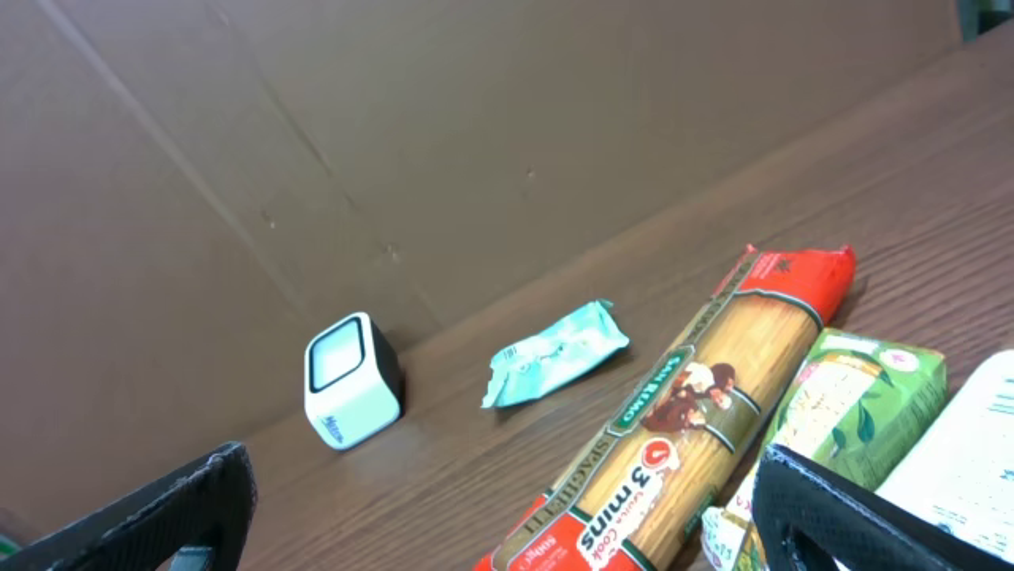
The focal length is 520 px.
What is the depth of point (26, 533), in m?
0.827
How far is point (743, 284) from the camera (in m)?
0.356
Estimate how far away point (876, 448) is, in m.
0.220
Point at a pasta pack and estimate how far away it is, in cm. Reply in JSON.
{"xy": [613, 517], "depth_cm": 26.1}
